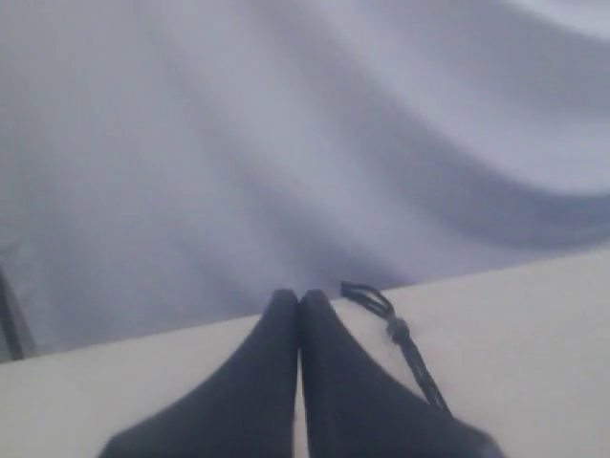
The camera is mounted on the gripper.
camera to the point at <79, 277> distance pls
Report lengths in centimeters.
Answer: I'd say 84.2cm.
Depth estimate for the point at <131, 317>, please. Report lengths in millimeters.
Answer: About 897mm.
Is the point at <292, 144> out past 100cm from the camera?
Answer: No.
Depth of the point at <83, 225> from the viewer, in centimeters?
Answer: I'd say 80.8cm.
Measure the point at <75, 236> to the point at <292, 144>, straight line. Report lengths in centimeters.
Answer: 40.8cm
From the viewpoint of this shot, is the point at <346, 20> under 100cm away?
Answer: Yes.
